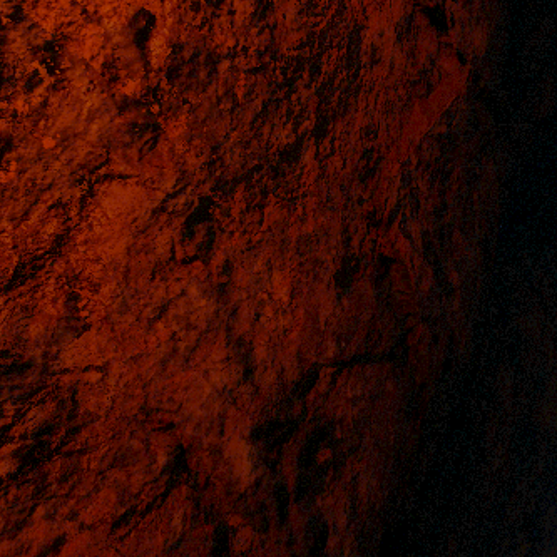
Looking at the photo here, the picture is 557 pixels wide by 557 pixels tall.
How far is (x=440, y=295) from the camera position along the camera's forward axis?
6.76 feet

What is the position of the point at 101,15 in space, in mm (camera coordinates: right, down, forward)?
(-409, -630, 1314)

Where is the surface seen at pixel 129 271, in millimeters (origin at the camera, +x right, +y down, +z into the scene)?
(-353, -26, 1437)

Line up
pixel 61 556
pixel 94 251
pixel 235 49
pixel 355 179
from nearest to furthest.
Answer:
pixel 61 556 < pixel 94 251 < pixel 235 49 < pixel 355 179

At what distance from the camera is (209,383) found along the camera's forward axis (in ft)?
4.86

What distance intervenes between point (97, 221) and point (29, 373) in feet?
1.20

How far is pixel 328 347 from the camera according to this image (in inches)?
66.9

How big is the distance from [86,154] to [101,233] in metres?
0.19

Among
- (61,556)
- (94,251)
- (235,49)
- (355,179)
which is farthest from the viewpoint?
(355,179)

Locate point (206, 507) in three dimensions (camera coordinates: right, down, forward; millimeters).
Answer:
(-156, 550, 1436)

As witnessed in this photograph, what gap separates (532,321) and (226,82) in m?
2.57

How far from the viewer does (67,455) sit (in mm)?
1301

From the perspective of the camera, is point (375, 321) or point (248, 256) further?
point (375, 321)

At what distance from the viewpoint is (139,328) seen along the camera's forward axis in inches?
55.9

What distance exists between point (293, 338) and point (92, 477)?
1.96 feet

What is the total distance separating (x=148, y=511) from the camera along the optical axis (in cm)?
136

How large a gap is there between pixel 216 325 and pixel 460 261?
3.81 ft

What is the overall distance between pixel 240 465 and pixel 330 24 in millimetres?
1348

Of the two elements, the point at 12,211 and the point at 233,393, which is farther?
the point at 233,393

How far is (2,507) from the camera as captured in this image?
1.23 m

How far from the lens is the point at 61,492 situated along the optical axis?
128 cm

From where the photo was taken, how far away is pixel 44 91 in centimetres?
129

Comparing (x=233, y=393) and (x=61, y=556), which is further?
(x=233, y=393)
